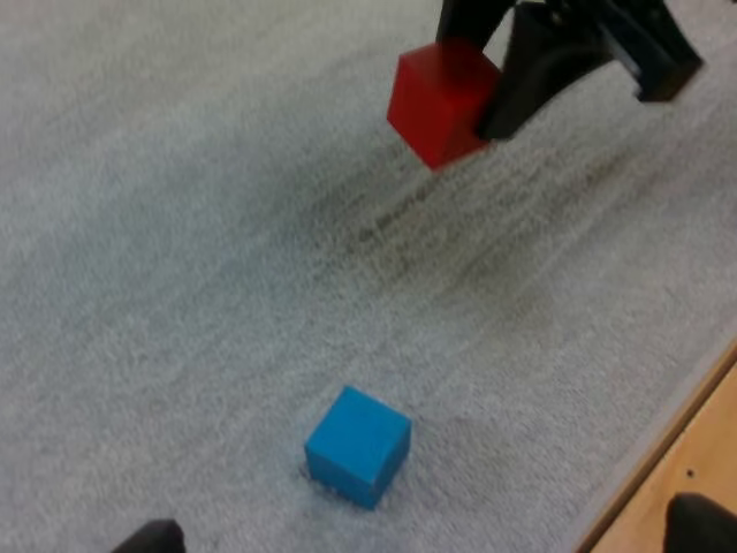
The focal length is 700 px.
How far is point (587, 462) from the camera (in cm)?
29.7
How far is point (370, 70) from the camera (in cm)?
44.3
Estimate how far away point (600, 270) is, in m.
0.36
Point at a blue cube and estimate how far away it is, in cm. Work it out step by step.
Position in the image: (357, 449)
Edge pixels: (333, 487), (383, 404)
Apparent span = sqrt((383 - 333)**2 + (487 - 404)**2) = 97 px
Real span ~ 3.9 cm
Distance = focal length * real span / apparent span = 700 * 3.9 / 97 = 28.1 cm
